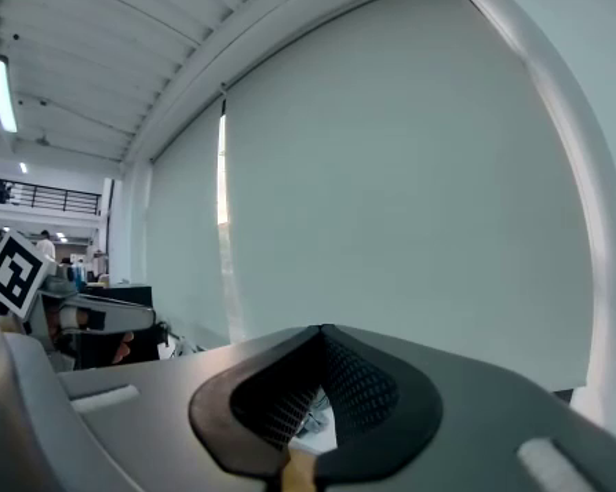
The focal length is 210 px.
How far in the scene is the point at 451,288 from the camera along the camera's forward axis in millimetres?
593

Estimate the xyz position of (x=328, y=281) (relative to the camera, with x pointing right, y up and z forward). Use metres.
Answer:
(0.087, -0.153, 0.881)

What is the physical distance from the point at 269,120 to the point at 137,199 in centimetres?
225.9

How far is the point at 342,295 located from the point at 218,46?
1.85 m

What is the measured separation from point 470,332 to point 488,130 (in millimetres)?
680

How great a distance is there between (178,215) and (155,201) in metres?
0.76

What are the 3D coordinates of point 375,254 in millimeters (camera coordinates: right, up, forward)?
(252, -33, 757)

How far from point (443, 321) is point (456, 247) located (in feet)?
0.83

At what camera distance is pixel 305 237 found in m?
0.95

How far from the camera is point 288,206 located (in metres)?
1.00

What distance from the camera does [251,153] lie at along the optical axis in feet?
3.81

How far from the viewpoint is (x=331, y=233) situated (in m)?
0.87

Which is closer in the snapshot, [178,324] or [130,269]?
[178,324]

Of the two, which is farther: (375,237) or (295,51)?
(295,51)

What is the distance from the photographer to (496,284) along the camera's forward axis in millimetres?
504

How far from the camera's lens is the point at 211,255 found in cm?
138.9

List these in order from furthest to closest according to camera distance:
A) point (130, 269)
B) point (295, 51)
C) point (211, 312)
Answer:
point (130, 269) → point (211, 312) → point (295, 51)

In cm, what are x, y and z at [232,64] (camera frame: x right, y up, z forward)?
(-59.0, 132.9, 117.2)

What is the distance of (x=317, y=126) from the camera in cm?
89.4

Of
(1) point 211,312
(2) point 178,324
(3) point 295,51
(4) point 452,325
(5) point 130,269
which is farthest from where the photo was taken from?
(5) point 130,269

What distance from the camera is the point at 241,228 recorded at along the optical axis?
120.2 centimetres

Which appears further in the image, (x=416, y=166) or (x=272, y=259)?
(x=272, y=259)

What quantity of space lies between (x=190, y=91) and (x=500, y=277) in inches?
91.61
